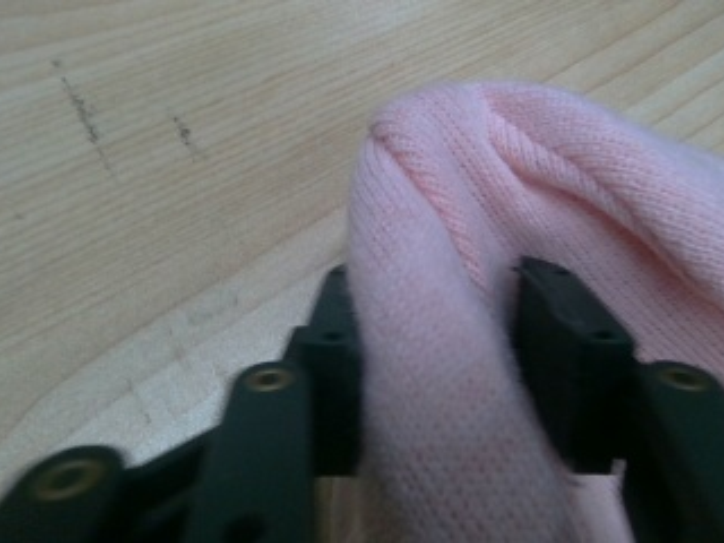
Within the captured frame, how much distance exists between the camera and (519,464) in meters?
0.074

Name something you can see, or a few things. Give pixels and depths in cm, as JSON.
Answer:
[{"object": "pink knit", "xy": [449, 340], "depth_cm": 8.3}]

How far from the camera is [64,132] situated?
0.133 meters

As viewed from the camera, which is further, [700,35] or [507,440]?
[700,35]

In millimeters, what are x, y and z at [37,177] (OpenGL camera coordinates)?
(-82, 24, -129)

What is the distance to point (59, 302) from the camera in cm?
11.9

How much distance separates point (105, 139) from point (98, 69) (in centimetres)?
2.3

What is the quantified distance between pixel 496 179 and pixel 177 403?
0.088m

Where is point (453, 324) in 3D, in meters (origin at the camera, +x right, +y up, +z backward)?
(0.016, -0.009, -0.084)

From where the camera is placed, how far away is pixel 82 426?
11.1 centimetres

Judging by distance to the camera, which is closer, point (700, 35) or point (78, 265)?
point (78, 265)

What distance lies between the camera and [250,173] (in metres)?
0.132

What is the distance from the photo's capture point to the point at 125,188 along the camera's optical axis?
0.423 feet

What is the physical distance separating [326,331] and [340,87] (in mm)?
89

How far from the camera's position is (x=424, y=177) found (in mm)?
101

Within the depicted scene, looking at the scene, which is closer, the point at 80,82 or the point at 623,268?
the point at 623,268

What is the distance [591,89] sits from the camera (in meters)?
0.146

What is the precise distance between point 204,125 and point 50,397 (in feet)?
0.249
